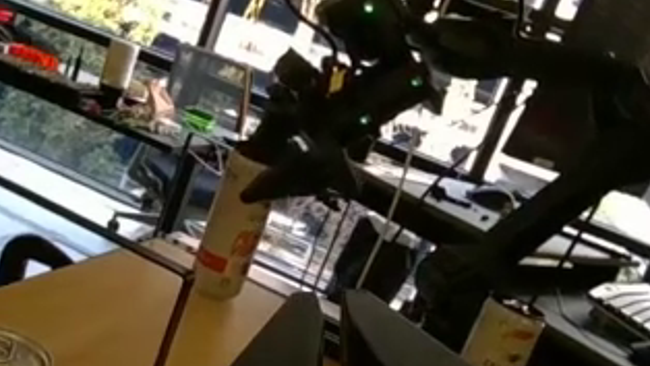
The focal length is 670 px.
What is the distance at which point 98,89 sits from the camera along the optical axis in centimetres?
232.2

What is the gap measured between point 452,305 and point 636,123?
0.270 m

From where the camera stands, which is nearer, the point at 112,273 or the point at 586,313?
the point at 112,273

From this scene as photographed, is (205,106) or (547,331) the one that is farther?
(205,106)

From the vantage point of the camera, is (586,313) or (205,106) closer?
(586,313)

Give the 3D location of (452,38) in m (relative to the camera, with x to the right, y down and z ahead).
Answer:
(0.116, -0.134, 0.637)

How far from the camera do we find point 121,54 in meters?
2.354

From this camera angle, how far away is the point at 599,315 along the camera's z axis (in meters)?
1.125

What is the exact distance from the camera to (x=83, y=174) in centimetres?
355.2

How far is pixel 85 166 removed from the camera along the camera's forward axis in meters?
3.543

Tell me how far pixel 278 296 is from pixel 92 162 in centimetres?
304.2

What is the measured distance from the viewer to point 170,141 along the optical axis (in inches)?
88.91

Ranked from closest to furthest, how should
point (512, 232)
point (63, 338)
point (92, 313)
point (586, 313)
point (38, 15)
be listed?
point (63, 338) < point (92, 313) < point (512, 232) < point (586, 313) < point (38, 15)

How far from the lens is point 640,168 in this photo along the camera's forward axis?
742 mm

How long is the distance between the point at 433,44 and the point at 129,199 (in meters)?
3.120

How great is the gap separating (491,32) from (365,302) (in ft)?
1.965

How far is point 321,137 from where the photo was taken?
2.047 ft

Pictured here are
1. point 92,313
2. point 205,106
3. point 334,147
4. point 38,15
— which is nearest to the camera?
point 92,313

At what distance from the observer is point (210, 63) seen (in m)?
3.315

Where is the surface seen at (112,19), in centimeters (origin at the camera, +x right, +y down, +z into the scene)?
(-115.5, -88.6, 356.3)

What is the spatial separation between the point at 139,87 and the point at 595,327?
1883mm

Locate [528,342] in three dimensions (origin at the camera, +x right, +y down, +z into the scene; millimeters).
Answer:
(186, 148, 635)

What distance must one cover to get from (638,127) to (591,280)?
2.291 feet
